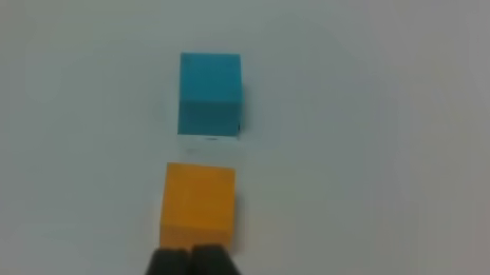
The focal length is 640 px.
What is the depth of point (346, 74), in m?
0.471
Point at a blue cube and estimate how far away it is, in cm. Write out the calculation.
Position in the image: (210, 89)
Edges: (209, 135), (212, 54)
Apparent size = sqrt((212 - 209)^2 + (135 - 54)^2) = 81 px
Real size: about 5.4 cm
Depth = focal length * real size / apparent size = 640 * 5.4 / 81 = 42.7 cm
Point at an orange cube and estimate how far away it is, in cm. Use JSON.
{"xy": [200, 202], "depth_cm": 36.2}
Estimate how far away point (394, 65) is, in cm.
47.8
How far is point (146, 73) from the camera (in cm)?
46.4
